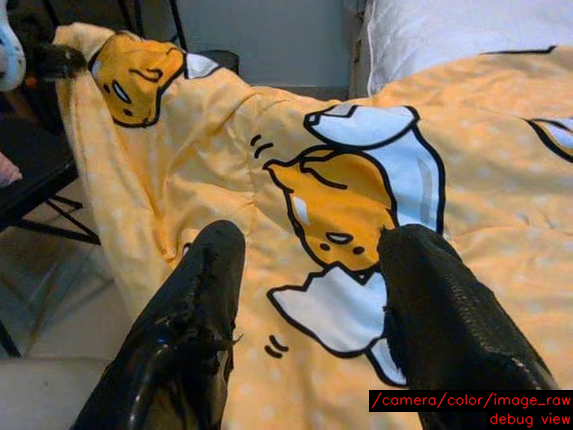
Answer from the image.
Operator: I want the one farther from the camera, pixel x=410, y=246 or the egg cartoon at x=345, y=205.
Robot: the egg cartoon at x=345, y=205
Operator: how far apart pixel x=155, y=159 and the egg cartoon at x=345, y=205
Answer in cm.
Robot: 24.2 centimetres
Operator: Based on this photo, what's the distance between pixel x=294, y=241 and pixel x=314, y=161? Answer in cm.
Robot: 8.6 centimetres
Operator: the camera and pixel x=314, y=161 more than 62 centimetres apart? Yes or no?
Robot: no
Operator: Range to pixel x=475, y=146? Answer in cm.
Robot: 32.6 centimetres
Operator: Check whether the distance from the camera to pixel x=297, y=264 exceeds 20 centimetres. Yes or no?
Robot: yes
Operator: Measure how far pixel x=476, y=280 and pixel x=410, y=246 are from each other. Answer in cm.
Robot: 1.9 centimetres
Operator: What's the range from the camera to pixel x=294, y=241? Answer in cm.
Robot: 36.6 centimetres
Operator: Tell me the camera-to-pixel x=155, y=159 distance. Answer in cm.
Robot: 44.1 centimetres
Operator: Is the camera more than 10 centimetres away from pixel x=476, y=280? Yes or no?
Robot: no
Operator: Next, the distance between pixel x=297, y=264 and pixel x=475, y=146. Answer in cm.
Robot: 19.7 centimetres
